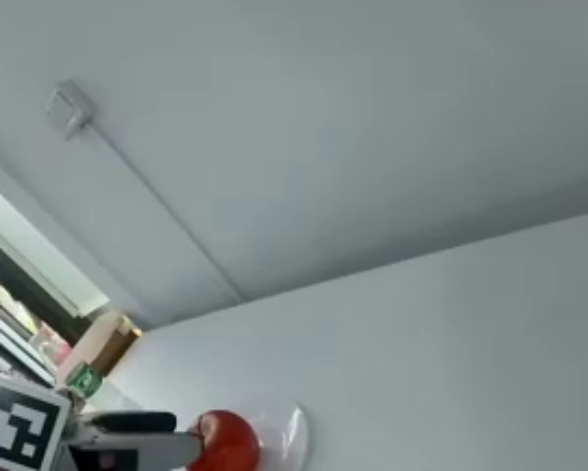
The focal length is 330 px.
- camera to pixel (x=107, y=269) distance pls
A: 1.502 m B: 0.754 m
- B
- need distance pixel (x=340, y=380) to pixel (x=321, y=382)
A: 0.023 m B: 0.047 m
- A
- What is the true 3D distance from pixel (x=303, y=66) to pixel (x=292, y=339)?
A: 0.369 m B: 0.550 m
- A
- Depth ordering question: pixel (x=373, y=443) in front of pixel (x=340, y=380) relative to the camera?
A: No B: Yes
- B
- In this picture, how far from the camera is pixel (x=303, y=66)?
A: 0.191 m B: 0.120 m C: 0.304 m D: 0.484 m
- D
- Checking: how far is pixel (x=210, y=352) from my camera right now?
A: 0.345 m B: 0.517 m
- B
- Which object, pixel (x=292, y=339) or pixel (x=321, y=382), has more distance to the camera?
A: pixel (x=292, y=339) B: pixel (x=321, y=382)
- A
